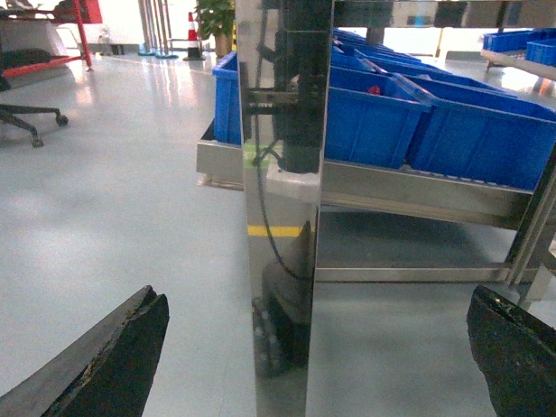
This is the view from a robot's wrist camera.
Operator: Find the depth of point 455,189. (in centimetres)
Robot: 84.0
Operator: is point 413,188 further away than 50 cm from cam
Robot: Yes
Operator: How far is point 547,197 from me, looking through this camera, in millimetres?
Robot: 769
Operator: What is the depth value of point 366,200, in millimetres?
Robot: 854
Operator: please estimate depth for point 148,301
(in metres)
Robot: 0.090
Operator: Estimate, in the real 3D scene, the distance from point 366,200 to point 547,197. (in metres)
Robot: 0.384
